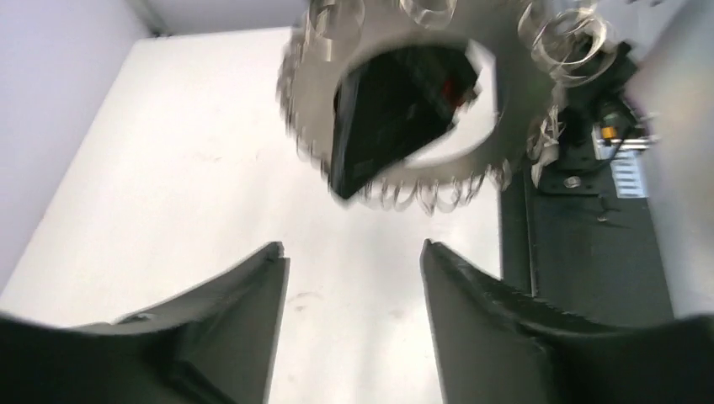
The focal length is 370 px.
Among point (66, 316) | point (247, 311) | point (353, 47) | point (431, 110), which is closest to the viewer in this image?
point (247, 311)

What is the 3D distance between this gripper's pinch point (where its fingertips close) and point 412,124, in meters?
0.083

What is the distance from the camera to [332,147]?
8.16 inches

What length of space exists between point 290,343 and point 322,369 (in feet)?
0.162

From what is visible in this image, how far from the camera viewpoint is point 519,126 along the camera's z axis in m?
0.195

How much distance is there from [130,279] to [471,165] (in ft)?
1.645

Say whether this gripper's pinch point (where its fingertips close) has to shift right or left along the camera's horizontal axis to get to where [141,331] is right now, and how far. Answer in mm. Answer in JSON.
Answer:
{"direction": "left", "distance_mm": 32}

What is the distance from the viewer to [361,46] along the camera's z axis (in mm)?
167

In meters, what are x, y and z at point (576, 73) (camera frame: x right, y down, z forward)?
(0.222, -0.137, 0.376)

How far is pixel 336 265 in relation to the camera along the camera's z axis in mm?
459

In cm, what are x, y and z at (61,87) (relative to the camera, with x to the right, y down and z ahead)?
(-50.8, -20.0, 60.8)

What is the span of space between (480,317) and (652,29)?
421mm

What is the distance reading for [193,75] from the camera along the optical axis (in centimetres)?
67.0

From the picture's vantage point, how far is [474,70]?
0.185 m

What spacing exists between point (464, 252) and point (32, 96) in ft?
2.267

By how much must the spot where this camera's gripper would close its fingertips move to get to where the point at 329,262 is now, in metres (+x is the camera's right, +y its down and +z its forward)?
(-0.040, 0.053, 0.313)

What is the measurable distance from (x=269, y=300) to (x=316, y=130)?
0.377ft

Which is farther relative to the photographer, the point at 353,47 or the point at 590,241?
the point at 590,241

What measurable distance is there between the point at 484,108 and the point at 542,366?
513mm

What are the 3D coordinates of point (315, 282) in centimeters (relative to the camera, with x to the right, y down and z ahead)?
(-5.8, 9.5, 45.4)

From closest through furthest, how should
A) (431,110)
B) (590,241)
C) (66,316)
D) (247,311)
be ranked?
(247,311) → (431,110) → (590,241) → (66,316)

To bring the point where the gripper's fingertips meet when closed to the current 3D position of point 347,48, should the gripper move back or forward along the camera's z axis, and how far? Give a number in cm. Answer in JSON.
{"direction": "forward", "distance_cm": 2.0}

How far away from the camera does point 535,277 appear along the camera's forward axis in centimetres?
41.0

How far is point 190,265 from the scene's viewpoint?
19.65 inches

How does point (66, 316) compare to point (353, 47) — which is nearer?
point (353, 47)

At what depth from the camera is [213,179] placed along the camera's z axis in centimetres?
55.5

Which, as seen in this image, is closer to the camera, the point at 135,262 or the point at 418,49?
the point at 418,49
